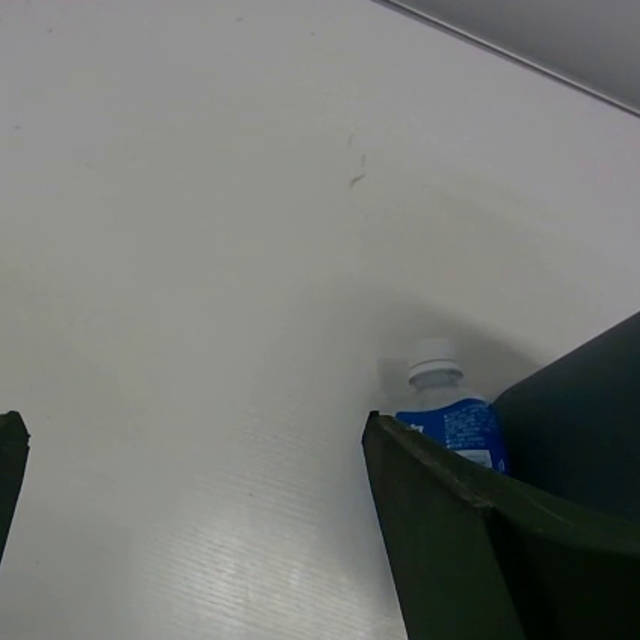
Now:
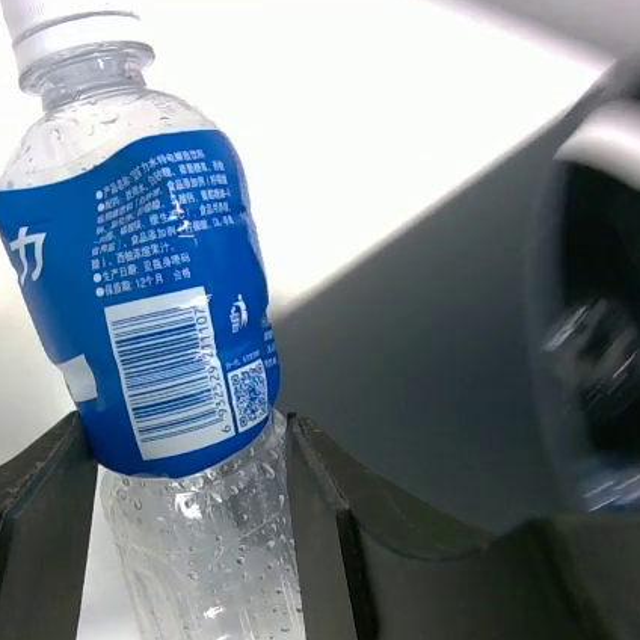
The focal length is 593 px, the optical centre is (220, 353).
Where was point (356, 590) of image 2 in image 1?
on the gripper
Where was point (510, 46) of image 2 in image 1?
out of view
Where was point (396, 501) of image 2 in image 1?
on the gripper
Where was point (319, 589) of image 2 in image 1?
on the gripper
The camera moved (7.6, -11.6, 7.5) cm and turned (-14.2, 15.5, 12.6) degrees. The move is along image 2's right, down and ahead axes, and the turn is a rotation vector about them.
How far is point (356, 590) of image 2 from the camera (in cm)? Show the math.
In image 1: it moves with the camera, so can't triangulate
Depth by eye: about 6.8 cm
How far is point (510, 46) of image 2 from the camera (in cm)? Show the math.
In image 1: out of view, so can't triangulate
Depth by eye: about 55.7 cm
